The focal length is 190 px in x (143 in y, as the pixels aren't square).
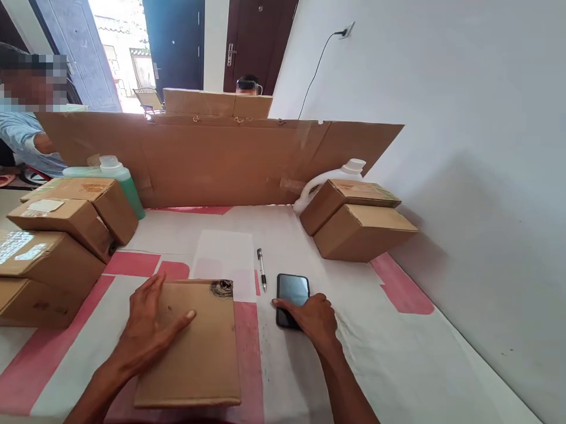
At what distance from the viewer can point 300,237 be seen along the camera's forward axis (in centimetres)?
71.2

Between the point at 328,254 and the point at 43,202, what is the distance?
0.746 meters

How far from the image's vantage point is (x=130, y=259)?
0.434 meters

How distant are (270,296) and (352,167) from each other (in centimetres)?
57.1

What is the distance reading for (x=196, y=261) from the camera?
499mm

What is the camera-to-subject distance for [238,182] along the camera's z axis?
0.667m

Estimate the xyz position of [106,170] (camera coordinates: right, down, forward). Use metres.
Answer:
(-0.460, -0.148, 0.386)

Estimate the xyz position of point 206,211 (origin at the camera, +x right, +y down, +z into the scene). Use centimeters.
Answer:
(-29.1, -0.3, 69.4)

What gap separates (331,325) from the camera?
42.0 centimetres

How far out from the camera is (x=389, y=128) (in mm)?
690

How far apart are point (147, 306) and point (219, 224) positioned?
0.419 meters

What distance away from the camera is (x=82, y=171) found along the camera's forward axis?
367 mm

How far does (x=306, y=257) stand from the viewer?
25.40 inches

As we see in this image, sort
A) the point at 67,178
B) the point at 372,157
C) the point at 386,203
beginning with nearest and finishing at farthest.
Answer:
the point at 67,178 < the point at 386,203 < the point at 372,157

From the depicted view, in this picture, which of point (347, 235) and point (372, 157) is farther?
point (372, 157)

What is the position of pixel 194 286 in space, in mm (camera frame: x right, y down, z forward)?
(-168, 197, 341)

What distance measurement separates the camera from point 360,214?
58.8cm

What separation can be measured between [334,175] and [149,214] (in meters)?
0.679

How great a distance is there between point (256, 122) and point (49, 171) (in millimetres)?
1140

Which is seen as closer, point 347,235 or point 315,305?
point 315,305

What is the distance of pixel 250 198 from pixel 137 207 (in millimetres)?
421

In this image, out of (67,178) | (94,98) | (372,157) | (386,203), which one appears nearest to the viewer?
(67,178)
